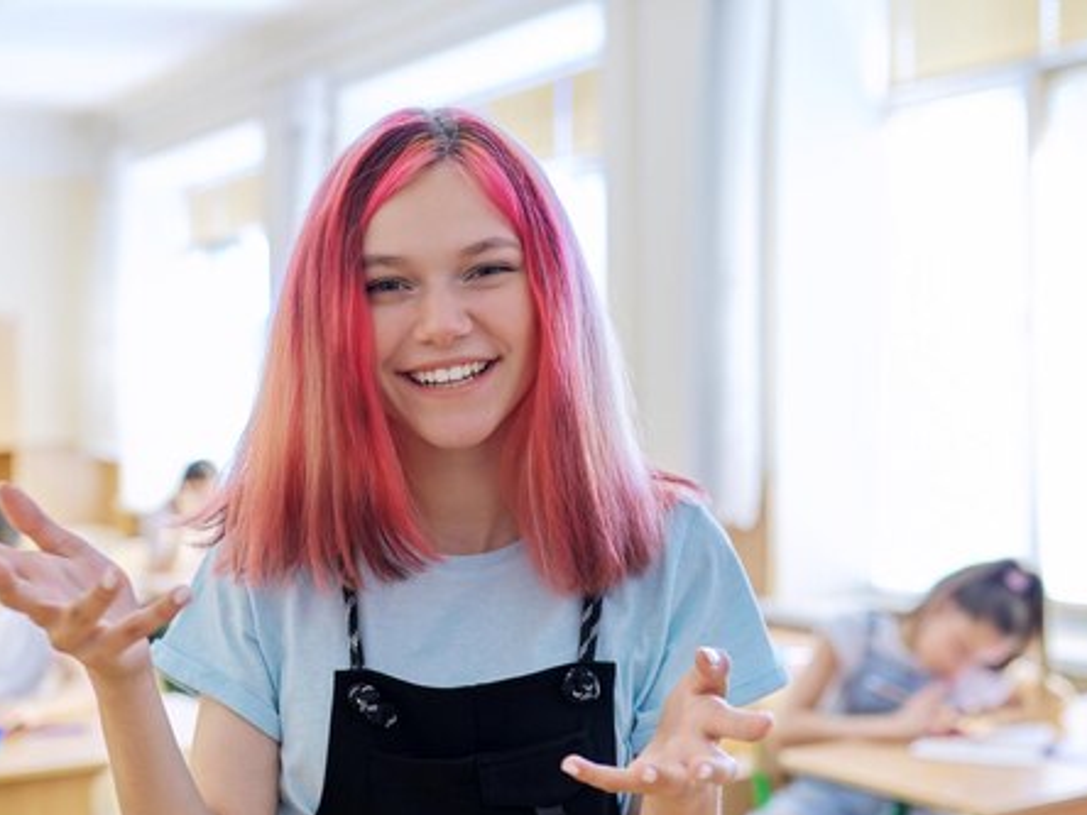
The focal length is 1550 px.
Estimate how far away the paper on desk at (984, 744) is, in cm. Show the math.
Edges: (911, 744), (1057, 744)
Actual size ≈ 30.8 cm
Size in the image = 1057 - 911 = 146 px
Depth = focal length × actual size / size in the image = 1550 × 30.8 / 146 = 327.0 cm
